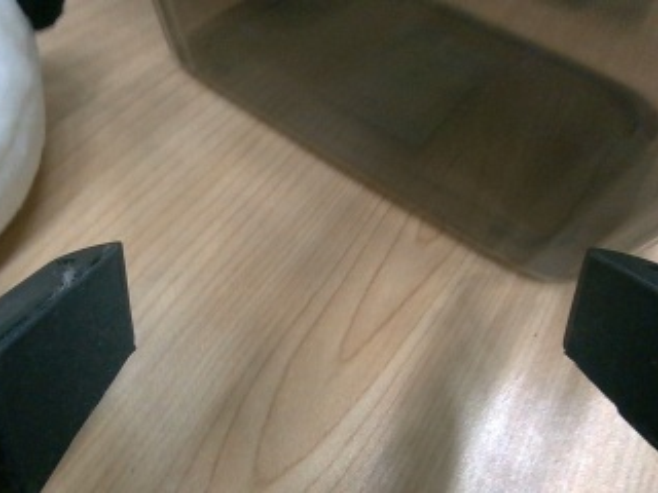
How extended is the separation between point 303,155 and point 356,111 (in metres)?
0.04

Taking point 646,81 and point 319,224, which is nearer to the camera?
point 646,81

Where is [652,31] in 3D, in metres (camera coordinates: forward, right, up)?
(0.081, 0.057, 0.038)

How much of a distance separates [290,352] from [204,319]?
1.11 inches

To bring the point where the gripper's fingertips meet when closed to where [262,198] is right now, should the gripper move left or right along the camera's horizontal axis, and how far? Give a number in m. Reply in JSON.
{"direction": "left", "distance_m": 0.028}

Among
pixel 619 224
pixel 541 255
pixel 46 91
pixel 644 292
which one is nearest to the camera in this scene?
pixel 644 292

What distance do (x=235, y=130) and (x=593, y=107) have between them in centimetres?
12.2

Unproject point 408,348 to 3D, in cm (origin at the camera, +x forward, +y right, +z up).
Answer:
(13.4, 2.3, -3.0)

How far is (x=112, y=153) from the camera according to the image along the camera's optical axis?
0.538 ft

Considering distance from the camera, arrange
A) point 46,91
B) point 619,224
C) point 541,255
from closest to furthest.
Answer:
point 619,224 < point 541,255 < point 46,91

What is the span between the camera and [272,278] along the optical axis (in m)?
0.14

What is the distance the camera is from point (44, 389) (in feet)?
0.19

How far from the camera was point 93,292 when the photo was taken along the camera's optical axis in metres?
0.07

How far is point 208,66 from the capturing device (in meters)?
0.17

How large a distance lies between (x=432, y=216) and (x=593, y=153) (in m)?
0.06

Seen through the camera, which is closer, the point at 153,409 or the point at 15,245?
the point at 153,409

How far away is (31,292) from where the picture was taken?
0.06 m

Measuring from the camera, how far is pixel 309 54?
135 mm

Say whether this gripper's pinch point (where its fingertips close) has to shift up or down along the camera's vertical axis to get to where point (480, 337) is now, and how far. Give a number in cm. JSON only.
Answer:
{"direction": "down", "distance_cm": 2.0}

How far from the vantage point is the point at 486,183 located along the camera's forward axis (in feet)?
0.43

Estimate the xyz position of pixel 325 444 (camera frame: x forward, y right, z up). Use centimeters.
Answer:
(11.8, -0.1, -5.3)

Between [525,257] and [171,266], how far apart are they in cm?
11.2

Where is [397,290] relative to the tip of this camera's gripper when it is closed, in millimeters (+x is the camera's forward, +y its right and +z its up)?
(30, 18, -6)

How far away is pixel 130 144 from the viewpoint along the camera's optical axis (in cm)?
16.7

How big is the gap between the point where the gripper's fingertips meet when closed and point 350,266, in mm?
33

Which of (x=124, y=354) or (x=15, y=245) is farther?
(x=15, y=245)

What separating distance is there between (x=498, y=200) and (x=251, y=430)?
0.311 feet
